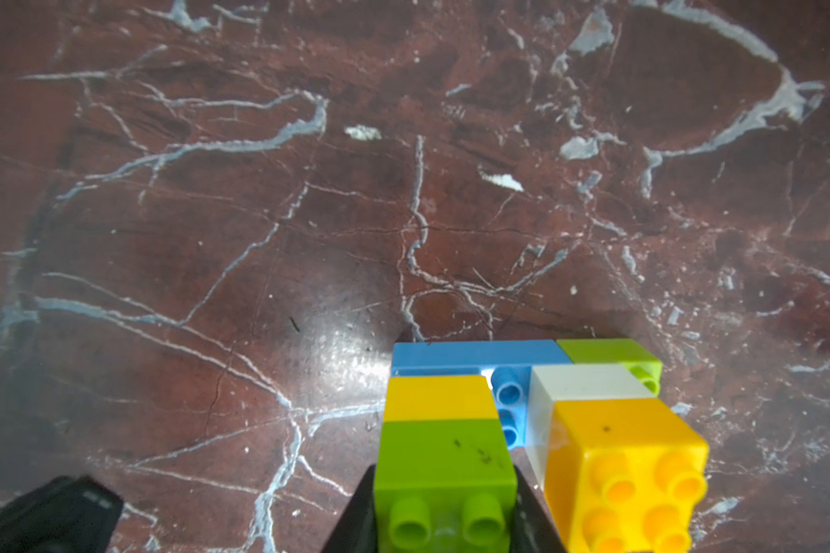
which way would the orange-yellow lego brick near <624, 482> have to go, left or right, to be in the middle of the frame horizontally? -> left
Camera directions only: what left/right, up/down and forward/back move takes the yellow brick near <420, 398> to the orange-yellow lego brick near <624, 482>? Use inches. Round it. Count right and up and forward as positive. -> (2, -1, -1)
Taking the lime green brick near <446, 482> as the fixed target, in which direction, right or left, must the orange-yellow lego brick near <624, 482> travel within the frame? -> left
